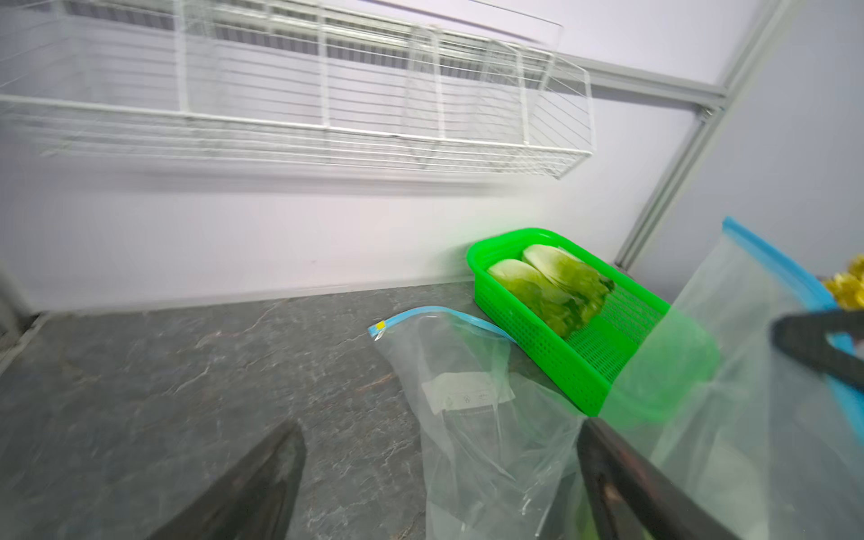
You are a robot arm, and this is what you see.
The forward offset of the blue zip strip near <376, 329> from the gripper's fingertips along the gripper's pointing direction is 346 mm.
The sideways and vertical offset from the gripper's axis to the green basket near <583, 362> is 192 mm right and 195 mm down.
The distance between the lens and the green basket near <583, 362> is 395 mm.
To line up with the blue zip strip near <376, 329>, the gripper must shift left.
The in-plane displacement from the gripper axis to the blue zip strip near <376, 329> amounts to 99 mm left and 229 mm down.
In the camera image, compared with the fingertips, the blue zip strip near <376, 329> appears higher.
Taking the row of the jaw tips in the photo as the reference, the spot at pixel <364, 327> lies above it.
